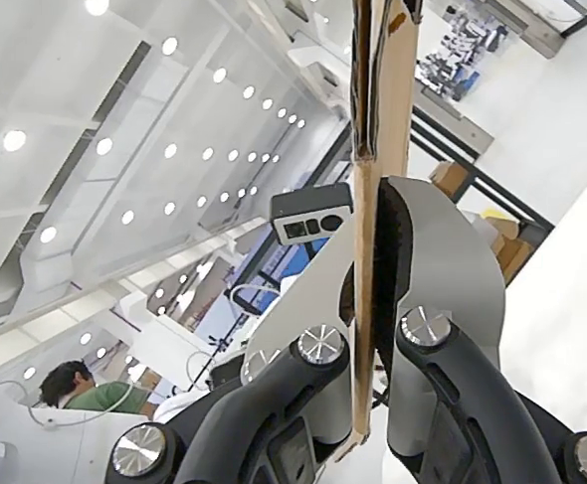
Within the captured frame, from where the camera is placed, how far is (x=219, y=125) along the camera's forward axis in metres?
6.200

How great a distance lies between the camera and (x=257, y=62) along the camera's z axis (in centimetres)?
604.5

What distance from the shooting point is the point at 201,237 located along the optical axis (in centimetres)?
650.4

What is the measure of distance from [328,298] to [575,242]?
1.851ft

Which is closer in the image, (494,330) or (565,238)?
(494,330)

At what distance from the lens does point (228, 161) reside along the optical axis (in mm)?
6322

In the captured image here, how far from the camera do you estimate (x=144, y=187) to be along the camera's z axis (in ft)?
20.429

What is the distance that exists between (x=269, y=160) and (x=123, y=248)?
206.5 cm

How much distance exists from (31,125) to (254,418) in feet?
16.755

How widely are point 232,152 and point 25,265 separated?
2474mm

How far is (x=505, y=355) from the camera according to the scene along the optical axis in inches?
21.89

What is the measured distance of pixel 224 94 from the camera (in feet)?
19.966

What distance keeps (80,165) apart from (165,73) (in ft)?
4.169

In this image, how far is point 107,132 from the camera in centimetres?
525.3

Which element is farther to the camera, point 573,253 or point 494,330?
point 573,253

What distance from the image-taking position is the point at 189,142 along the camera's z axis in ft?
20.457

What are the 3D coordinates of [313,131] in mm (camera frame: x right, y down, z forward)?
(211, -1396, 6047)

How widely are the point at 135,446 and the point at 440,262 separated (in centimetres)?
6.5

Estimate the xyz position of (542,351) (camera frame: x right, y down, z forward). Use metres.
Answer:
(0.265, 0.122, 0.487)

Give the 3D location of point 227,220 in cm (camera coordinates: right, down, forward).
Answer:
(-86.7, -29.8, 651.3)
